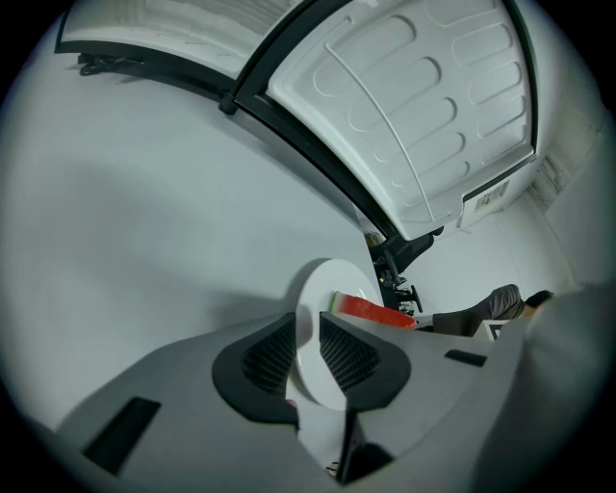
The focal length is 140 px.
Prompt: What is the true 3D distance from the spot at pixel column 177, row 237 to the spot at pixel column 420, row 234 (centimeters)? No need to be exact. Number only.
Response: 34

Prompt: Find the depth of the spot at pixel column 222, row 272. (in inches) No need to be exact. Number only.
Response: 4

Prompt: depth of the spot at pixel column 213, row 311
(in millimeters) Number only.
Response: 78

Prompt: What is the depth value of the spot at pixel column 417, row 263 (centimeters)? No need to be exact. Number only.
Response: 203

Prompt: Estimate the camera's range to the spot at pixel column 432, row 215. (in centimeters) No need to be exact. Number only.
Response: 22

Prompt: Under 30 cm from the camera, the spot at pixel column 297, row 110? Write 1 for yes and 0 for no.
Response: 1

